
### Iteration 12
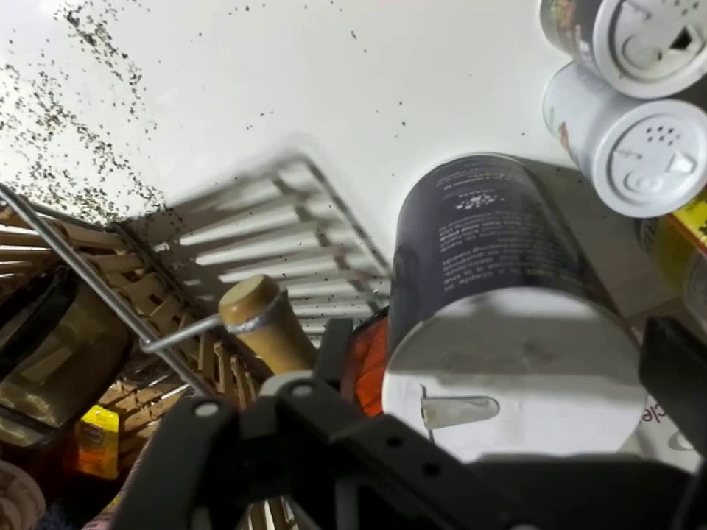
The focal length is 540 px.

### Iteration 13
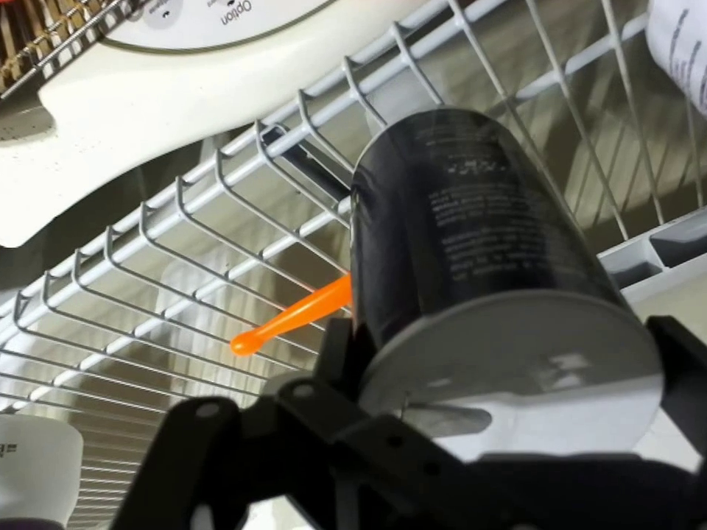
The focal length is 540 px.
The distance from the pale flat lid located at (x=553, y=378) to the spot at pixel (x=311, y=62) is 0.319 m.
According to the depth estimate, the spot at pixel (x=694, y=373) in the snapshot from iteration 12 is 0.125 m from the camera.
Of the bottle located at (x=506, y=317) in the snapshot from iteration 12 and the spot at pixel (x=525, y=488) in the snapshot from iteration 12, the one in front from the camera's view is the spot at pixel (x=525, y=488) in the snapshot from iteration 12.
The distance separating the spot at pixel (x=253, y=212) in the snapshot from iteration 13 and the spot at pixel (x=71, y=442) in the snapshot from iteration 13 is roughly 0.251 m.
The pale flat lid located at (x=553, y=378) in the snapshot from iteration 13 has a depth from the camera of 0.132 m.
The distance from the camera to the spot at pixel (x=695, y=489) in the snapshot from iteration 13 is 0.073 m.
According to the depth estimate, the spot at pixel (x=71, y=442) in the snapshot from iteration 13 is 0.405 m from the camera.
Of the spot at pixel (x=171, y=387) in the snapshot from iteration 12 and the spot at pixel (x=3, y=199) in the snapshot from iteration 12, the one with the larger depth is the spot at pixel (x=171, y=387) in the snapshot from iteration 12.
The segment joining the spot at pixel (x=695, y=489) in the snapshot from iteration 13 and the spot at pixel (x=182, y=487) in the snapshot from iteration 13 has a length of 0.077 m.
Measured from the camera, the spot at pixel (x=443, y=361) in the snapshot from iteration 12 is 0.160 m away.
